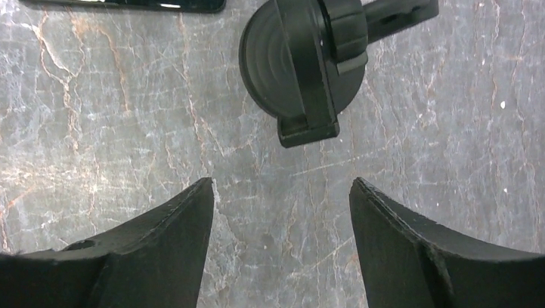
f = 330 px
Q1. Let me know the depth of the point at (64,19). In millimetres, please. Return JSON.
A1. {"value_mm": 236}

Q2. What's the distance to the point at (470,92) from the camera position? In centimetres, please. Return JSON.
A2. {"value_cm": 33.8}

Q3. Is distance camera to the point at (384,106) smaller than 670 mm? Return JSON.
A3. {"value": true}

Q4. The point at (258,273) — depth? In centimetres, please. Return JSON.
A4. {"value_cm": 29.5}

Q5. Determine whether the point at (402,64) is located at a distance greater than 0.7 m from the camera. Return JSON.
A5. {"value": false}

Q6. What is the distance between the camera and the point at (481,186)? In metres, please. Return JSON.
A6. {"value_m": 0.354}

